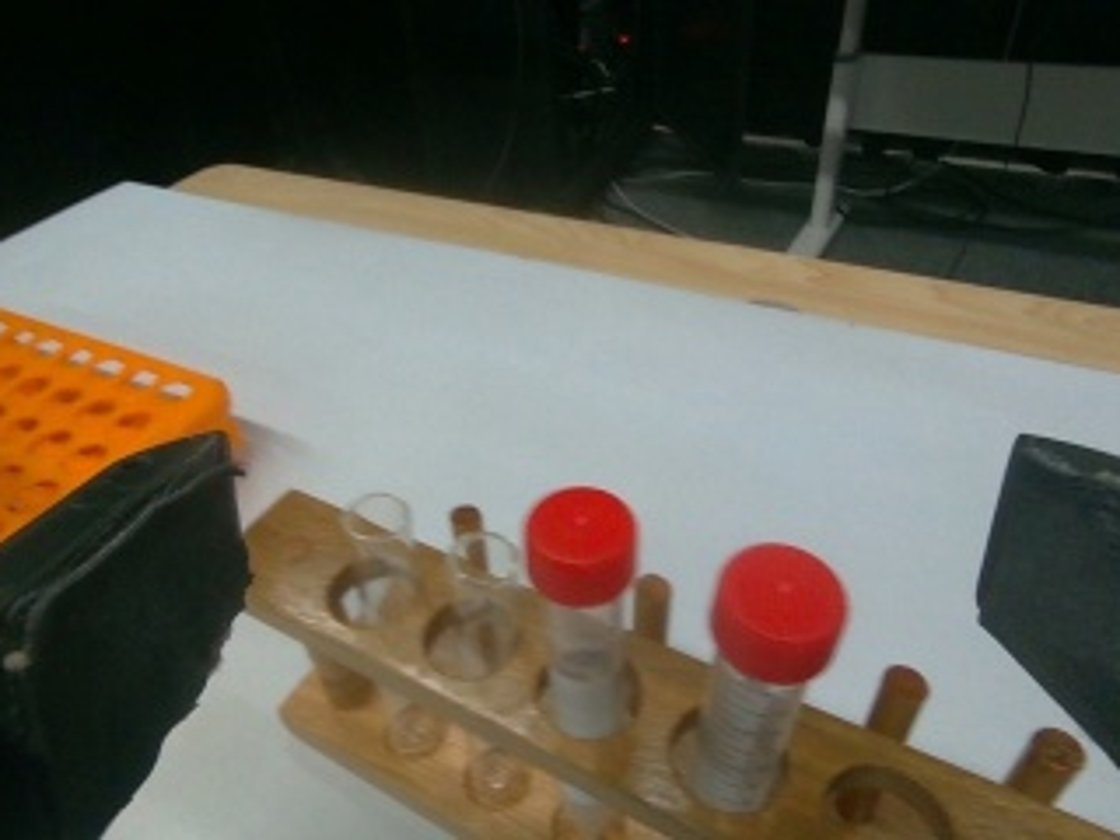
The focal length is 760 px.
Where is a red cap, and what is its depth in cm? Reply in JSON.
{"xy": [579, 523], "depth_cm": 13.7}
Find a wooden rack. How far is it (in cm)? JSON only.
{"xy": [862, 789], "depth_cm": 14.5}
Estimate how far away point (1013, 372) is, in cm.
35.9
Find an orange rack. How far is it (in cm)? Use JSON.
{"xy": [29, 404], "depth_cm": 32.7}
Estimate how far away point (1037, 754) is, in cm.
15.6
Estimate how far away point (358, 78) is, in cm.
156.5
